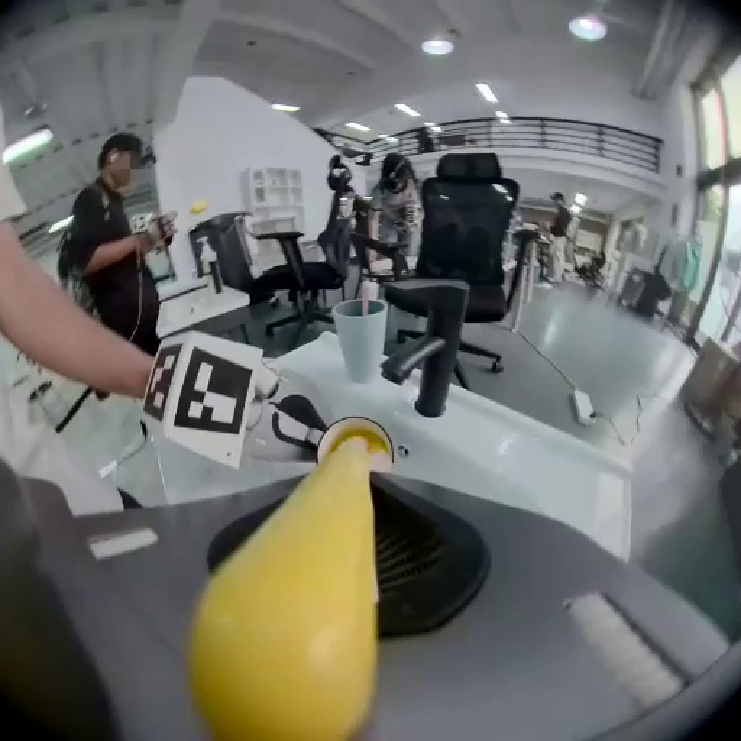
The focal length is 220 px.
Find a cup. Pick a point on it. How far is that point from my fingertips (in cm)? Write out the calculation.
Where the fingertips would meet: at (343, 466), depth ≈ 10.7 cm
Cup: at (361, 320), depth ≈ 28.5 cm
Forward = object depth - fingertip depth = 28.5 - 10.7 = 17.8 cm
Right of the fingertips ≈ 1.2 cm
Down from the fingertips ≈ -11.1 cm
Distance = √(forward² + right² + down²) = √(17.8² + 1.2² + (-11.1)²) = 21.0 cm
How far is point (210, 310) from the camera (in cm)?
78.1
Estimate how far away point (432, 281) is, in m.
0.19
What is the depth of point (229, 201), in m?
2.51
